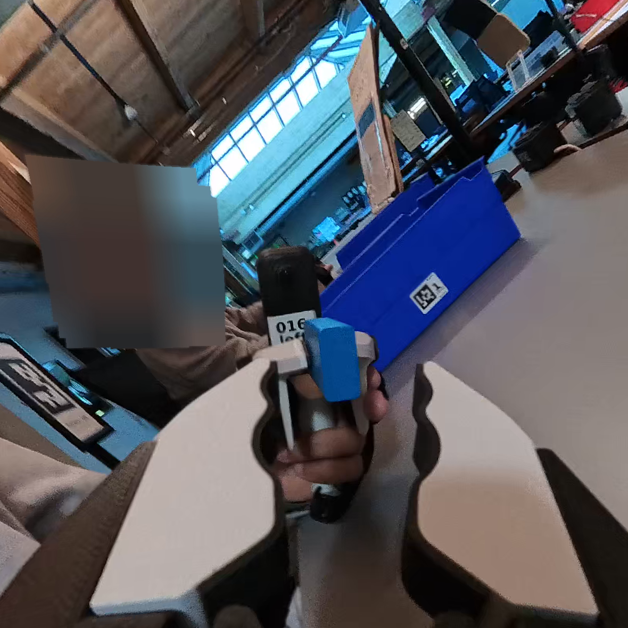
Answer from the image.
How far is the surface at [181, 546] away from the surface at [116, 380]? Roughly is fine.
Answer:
About 50 in, straight-line.
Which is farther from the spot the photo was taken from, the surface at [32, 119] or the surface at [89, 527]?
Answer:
It would be the surface at [32, 119].
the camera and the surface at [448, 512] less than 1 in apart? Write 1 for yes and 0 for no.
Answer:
0
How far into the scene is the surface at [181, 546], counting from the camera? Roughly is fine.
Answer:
It's 3 in away.
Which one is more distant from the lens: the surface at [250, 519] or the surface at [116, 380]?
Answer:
The surface at [116, 380].
